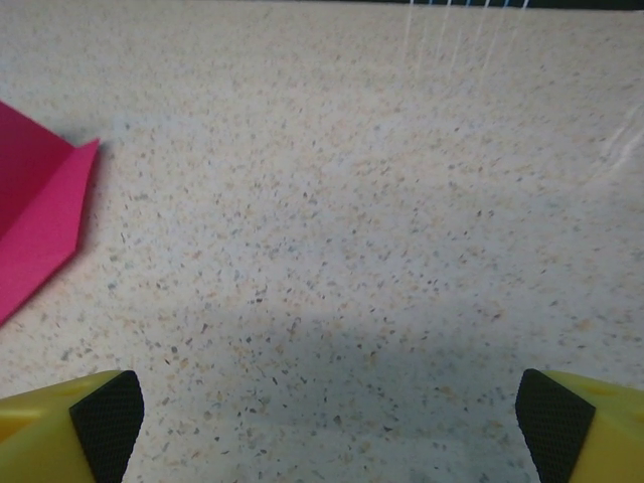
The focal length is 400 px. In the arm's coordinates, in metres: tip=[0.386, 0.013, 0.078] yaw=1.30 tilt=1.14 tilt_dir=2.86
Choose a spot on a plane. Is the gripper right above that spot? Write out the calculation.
Plane: at (35, 215)
Where the gripper would land: (327, 455)
Error right in the image ≈ -0.160 m
Error up in the image ≈ 0.117 m
Image right, in the arm's axes = (cos(yaw), sin(yaw)) = (cos(1.30), sin(1.30)) = (0.267, 0.964)
Image up, in the arm's axes = (-sin(yaw), cos(yaw)) = (-0.964, 0.267)
Move = error right * image right + error up * image up = -0.160 * (0.267, 0.964) + 0.117 * (-0.964, 0.267) = (-0.156, -0.123) m
Target = tip + move = (0.386, 0.013) + (-0.156, -0.123) = (0.230, -0.110) m
Distance to move = sqrt((-0.156)^2 + (-0.123)^2) = 0.199 m
Lined up (within 0.02 m)? 0.199 >= 0.02, so no
